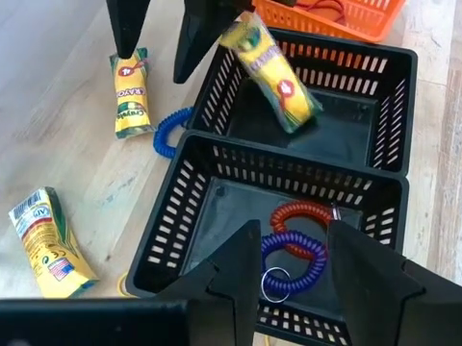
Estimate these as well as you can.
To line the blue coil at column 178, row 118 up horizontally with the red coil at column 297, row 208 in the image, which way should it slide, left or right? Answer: right
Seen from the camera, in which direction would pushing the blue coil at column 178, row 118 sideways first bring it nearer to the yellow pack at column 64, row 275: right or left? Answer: left
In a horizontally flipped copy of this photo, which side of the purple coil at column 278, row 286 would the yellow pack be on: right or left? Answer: right
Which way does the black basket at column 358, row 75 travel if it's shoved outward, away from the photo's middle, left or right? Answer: right
